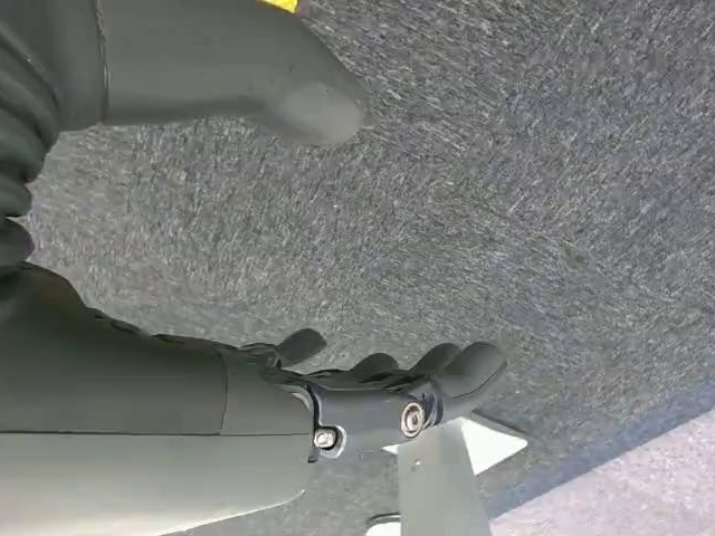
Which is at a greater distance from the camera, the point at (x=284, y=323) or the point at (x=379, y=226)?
point at (x=284, y=323)
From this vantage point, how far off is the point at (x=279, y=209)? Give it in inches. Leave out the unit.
31.5
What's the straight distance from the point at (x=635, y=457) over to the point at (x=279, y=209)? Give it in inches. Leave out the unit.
37.3
